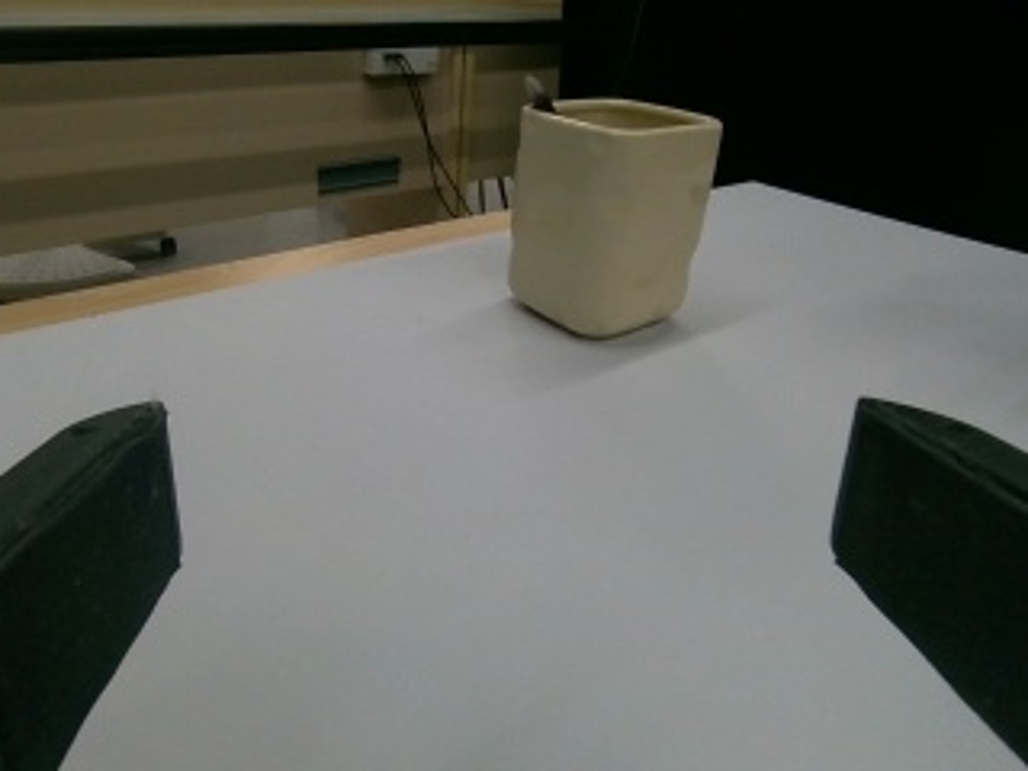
Does a 0.06 m opening suffice to grasp the cup at [618, 155] across its width?
[a] No [b] Yes

[a]

Please report the distance between the lens and the cup at [618, 155].
[a] 0.313 m [b] 0.151 m [c] 0.218 m [d] 0.105 m

[a]

